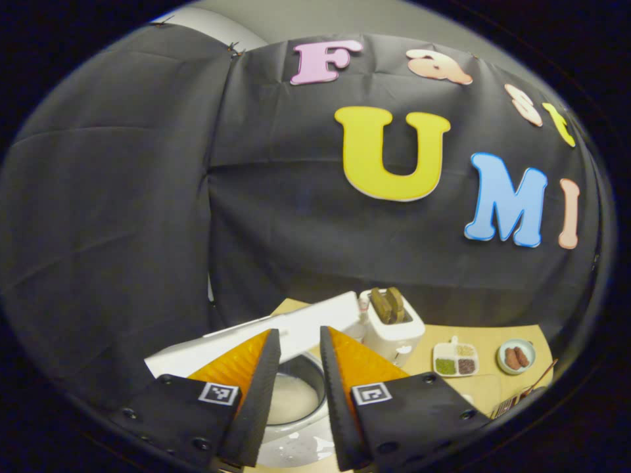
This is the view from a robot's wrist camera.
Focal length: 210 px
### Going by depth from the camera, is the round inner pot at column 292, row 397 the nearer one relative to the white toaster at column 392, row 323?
yes

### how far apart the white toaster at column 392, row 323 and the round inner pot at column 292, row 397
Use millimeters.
about 320mm

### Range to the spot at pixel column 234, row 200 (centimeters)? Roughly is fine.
about 76cm

